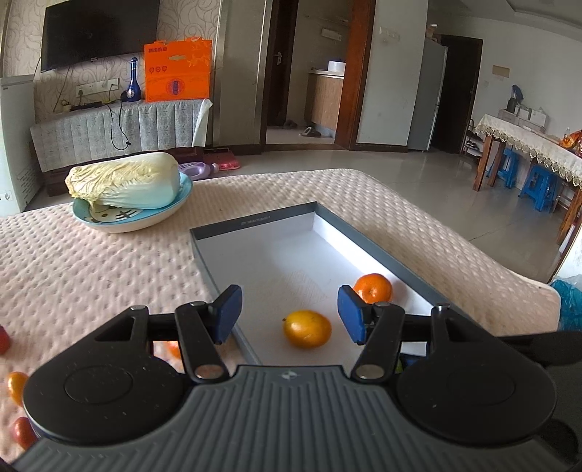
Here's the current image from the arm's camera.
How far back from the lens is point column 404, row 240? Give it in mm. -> 387 mm.
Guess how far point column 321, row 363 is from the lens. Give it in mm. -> 205 mm.
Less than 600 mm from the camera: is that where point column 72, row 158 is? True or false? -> False.
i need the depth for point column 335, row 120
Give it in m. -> 2.955 m.
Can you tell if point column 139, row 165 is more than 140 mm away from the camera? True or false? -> True.
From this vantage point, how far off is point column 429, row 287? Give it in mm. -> 235 mm.
